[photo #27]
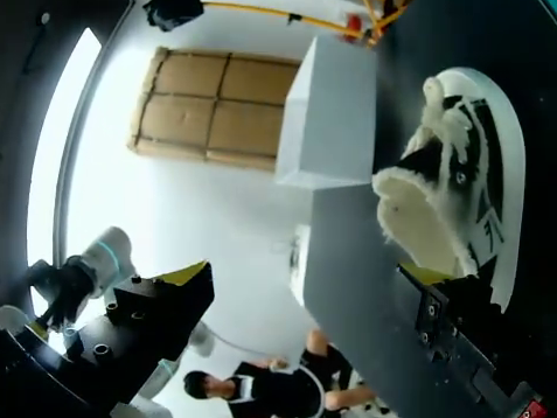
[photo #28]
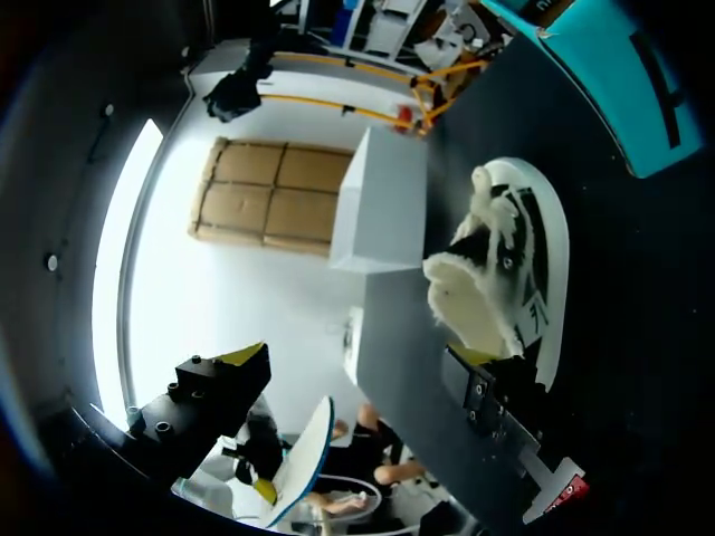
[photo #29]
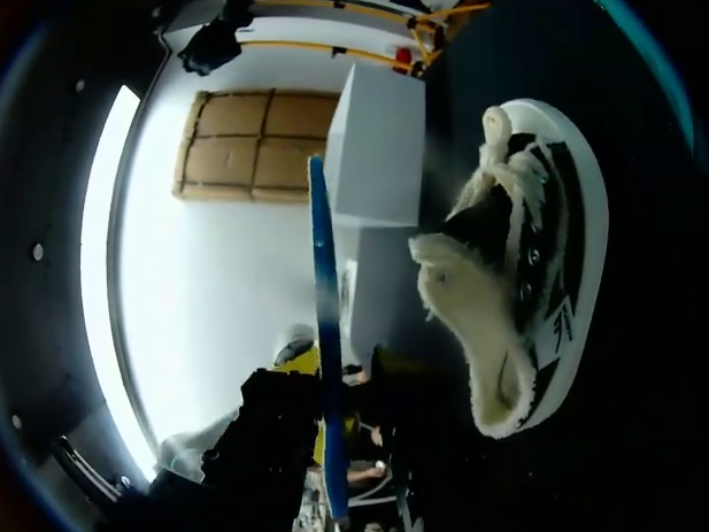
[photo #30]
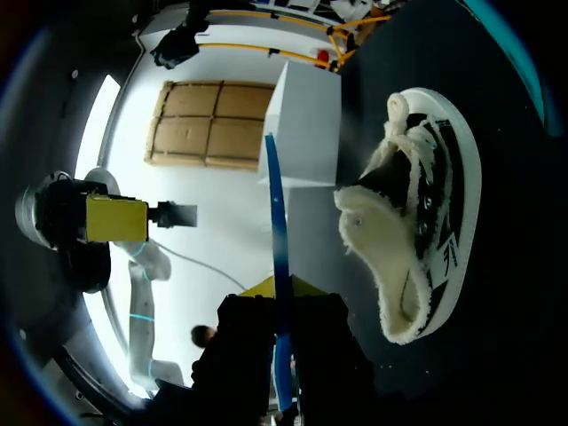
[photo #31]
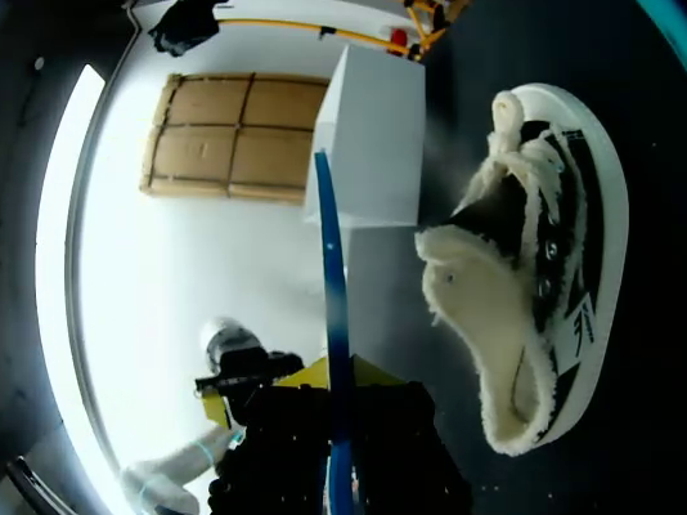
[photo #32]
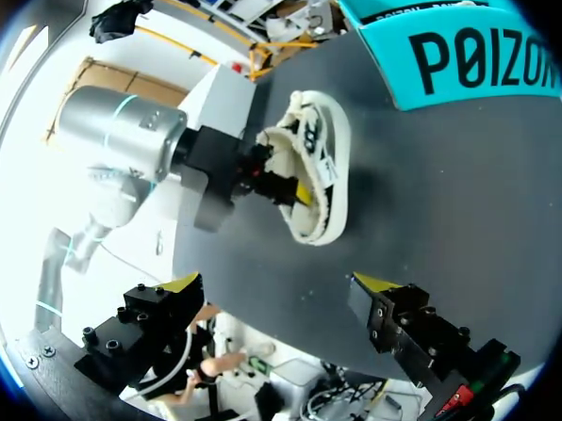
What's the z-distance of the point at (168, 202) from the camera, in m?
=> 1.42 meters
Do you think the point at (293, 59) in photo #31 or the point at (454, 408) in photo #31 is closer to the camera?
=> the point at (454, 408) in photo #31
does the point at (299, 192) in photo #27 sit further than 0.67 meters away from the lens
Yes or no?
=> yes
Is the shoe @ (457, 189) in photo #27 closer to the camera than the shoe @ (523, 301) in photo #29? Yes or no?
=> no
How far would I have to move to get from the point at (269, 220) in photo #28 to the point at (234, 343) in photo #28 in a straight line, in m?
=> 0.90 meters
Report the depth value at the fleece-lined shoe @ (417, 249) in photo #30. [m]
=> 0.09 meters
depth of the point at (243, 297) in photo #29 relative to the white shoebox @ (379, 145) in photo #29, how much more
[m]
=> 1.16 meters
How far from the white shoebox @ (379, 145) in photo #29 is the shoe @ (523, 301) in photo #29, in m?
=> 0.34 meters
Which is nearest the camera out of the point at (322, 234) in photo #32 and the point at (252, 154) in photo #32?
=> the point at (252, 154) in photo #32
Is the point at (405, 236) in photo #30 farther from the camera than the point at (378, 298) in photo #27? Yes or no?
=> no
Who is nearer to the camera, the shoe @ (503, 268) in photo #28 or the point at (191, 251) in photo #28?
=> the shoe @ (503, 268) in photo #28
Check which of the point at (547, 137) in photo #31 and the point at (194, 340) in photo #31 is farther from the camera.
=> the point at (194, 340) in photo #31
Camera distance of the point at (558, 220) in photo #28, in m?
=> 0.15 meters
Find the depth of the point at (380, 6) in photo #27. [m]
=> 1.49 meters
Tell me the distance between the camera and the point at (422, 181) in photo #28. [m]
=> 0.47 meters
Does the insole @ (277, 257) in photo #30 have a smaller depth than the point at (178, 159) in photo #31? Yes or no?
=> yes
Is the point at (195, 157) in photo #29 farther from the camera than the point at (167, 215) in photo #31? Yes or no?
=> no
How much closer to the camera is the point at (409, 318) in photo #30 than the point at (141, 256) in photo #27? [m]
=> 1.42 meters
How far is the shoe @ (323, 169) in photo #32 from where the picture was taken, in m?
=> 0.24 meters
